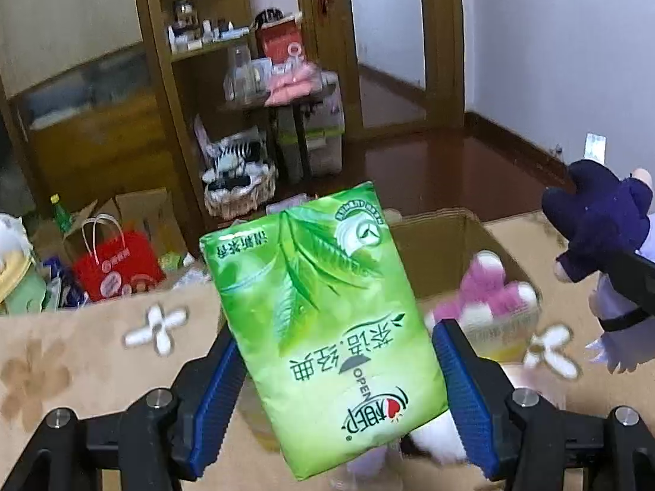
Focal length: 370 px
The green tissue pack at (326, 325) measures 4.8 centimeters across.
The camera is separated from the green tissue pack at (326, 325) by 9.0 centimeters.
